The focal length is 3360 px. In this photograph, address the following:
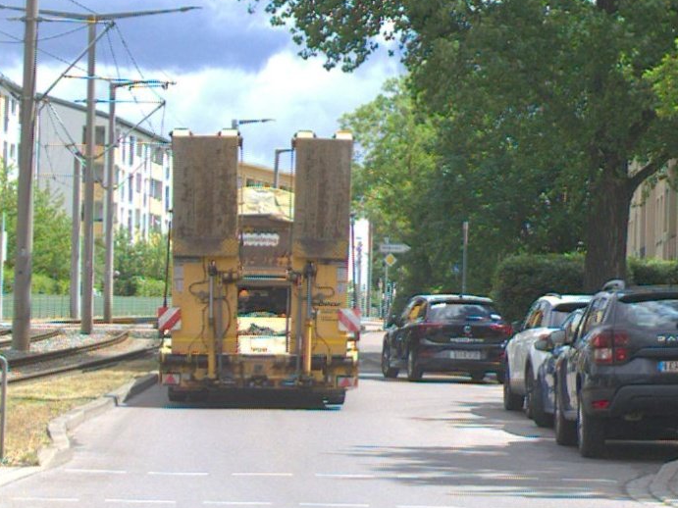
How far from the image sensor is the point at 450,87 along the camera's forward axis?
64643 mm

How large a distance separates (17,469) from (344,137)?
15.0 m

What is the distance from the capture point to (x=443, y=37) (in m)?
64.0

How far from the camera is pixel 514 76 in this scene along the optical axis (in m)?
68.1

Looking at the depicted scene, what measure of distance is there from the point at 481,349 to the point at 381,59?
515 inches

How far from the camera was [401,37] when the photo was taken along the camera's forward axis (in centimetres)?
6601

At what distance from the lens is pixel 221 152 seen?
138 feet

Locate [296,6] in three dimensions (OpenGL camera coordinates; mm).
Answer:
(-840, 4852, -66335)

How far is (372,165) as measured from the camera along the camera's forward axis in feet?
139

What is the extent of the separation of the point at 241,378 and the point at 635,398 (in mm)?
11249

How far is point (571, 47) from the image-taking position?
63507mm

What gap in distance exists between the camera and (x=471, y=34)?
65522mm

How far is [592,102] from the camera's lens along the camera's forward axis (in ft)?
221

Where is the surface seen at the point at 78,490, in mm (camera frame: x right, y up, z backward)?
(-2001, -1806, -25845)

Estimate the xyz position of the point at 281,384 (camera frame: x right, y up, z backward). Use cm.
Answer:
(-73, -165, -4257)
